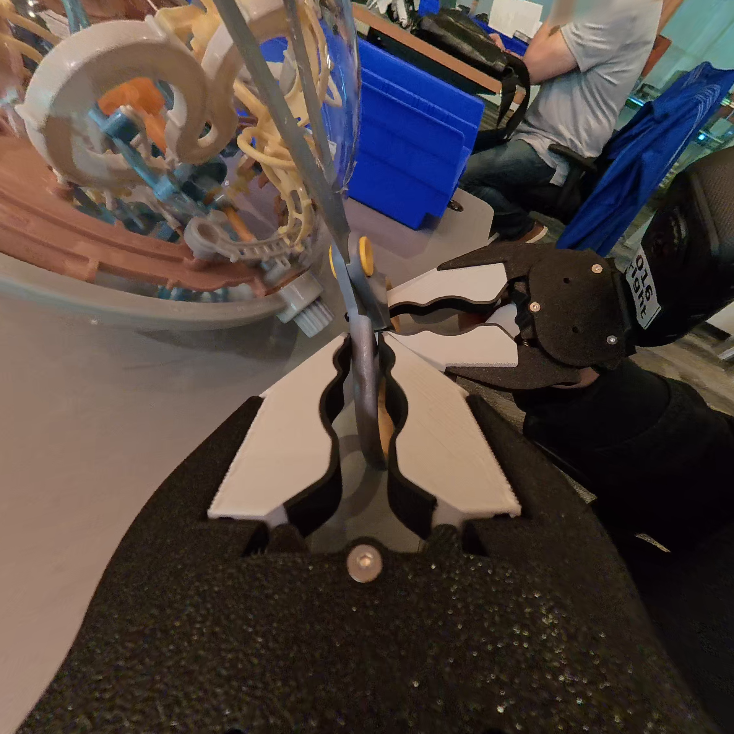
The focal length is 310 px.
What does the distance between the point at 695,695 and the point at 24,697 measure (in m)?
0.276

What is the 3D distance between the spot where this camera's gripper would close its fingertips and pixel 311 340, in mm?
77

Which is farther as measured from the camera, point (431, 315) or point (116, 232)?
point (431, 315)

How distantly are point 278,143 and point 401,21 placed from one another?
65.73 inches

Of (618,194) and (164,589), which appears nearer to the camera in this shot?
(164,589)

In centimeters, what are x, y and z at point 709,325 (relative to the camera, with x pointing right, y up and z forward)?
(260.7, 31.8, 234.2)

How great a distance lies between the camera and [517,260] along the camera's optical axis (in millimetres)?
189

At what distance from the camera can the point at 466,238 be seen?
0.395 meters

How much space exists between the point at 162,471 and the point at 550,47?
188.0cm

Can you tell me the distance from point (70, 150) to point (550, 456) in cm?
40.0

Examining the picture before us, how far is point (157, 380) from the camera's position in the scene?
0.553ft

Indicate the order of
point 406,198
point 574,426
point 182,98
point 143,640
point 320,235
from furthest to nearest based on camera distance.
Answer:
point 406,198 > point 574,426 > point 320,235 > point 182,98 > point 143,640

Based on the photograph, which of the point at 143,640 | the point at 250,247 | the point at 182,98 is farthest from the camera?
the point at 250,247

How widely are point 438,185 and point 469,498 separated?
331mm

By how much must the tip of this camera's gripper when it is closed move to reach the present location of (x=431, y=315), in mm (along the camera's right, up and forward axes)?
(47, 23, 72)

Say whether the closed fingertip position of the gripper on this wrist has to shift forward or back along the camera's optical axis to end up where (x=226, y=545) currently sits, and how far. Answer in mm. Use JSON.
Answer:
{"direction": "back", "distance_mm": 95}

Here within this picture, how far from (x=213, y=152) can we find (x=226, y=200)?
14 millimetres

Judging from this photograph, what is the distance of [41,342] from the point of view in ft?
0.529

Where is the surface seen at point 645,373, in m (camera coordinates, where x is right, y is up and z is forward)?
(0.221, -0.005, 0.245)

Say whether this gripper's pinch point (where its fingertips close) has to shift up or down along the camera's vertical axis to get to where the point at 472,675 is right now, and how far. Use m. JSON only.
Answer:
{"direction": "down", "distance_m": 0.055}

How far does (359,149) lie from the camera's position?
0.318 m

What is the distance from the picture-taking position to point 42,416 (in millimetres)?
142

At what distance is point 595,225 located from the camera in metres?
1.468

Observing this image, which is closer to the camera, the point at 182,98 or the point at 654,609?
the point at 182,98

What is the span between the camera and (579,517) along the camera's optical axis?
0.063 meters

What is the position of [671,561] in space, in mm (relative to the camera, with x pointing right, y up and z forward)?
(204, -130, 206)

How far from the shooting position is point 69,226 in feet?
0.283
